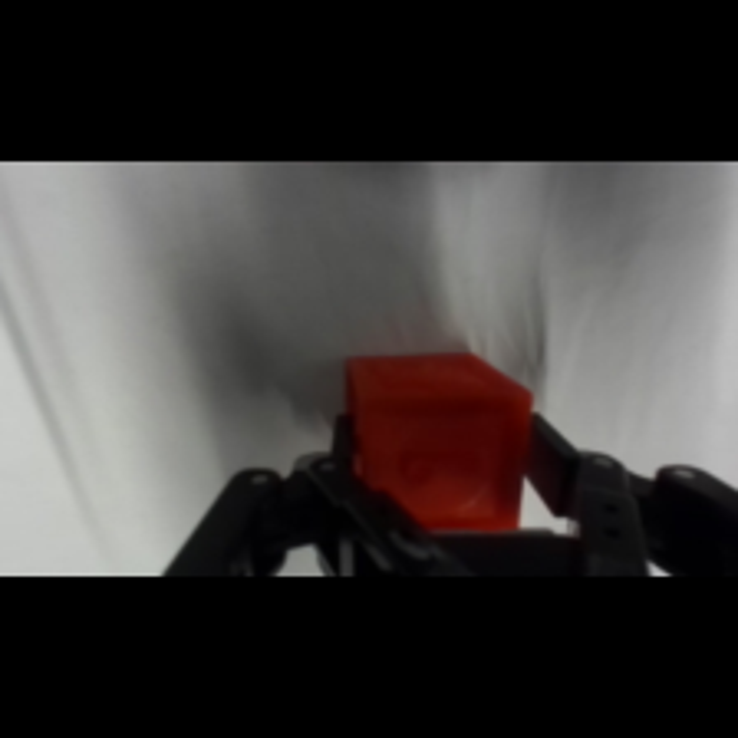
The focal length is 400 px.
What's the distance to the point at x=126, y=281 from the camera position, in centimeters? Reply in plain English. Answer: Approximately 14.7 cm.
i need the depth for the point at x=574, y=317
In centimeters, please. Reply in plain English. Answer: About 16.7 cm.
Find the distance between the small bright red-orange cube and the camera. In centimeters, please. Reply in plain English. Answer: Approximately 13.5 cm.
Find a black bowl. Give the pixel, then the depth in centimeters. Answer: This photo doesn't show any black bowl.
